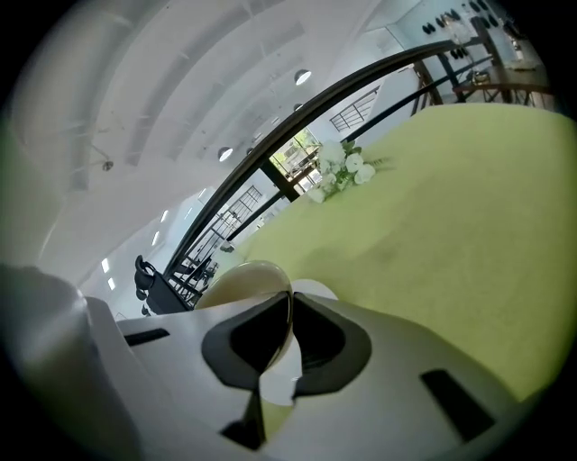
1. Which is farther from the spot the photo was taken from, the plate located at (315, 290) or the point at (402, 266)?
plate located at (315, 290)
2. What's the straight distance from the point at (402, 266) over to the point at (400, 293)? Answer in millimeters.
29
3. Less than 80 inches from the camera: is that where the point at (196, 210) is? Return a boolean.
false
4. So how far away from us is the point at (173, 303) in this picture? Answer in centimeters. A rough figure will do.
59
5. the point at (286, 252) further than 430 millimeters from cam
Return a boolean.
false
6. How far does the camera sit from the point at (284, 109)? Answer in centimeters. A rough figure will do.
442
